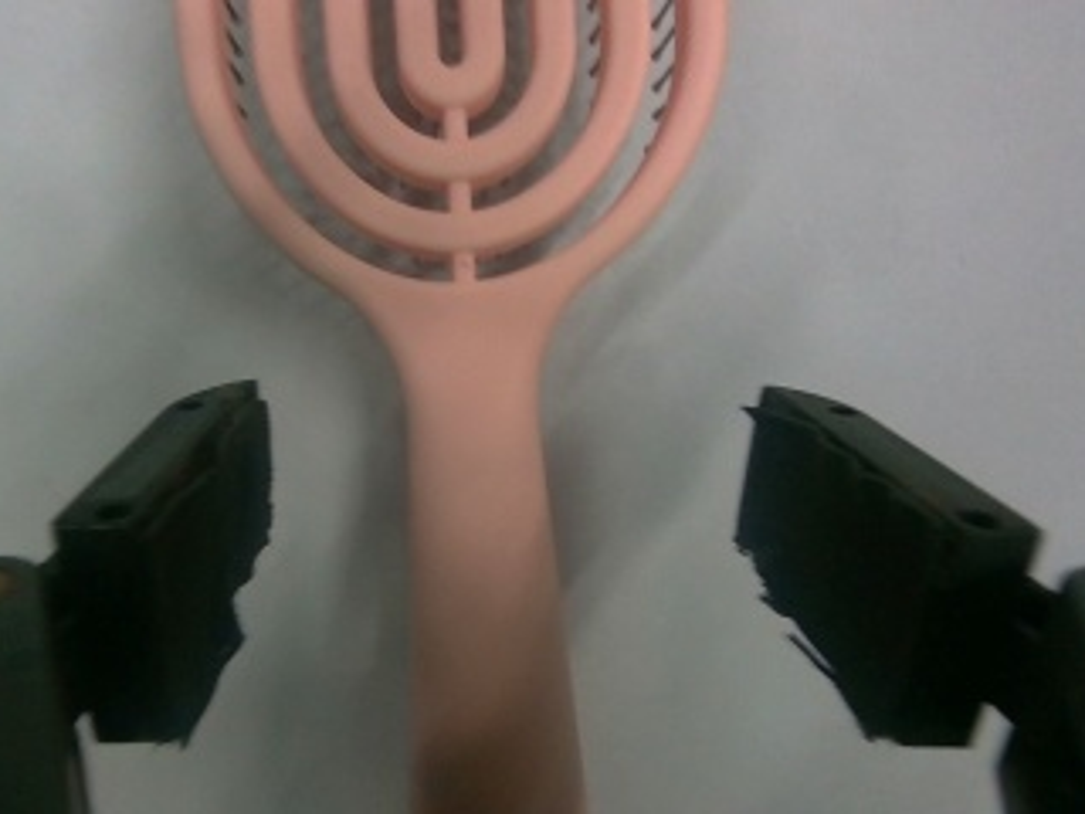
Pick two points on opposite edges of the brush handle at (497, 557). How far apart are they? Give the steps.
Physical span ≈ 2.1 cm
Endpoints: (411, 562), (553, 554)
Span in the image = √((553 - 411)² + (562 - 554)²) = 142 px
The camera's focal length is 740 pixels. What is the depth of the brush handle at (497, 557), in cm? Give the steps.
Depth = focal length · physical span / span in the image = 740 · 2.1 / 142 = 10.9 cm
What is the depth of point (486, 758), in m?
0.104
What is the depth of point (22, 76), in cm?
13.3
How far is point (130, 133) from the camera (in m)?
0.133
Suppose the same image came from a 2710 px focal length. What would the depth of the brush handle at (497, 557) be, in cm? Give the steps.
Depth = focal length · physical span / span in the image = 2710 · 2.1 / 142 = 40.1 cm
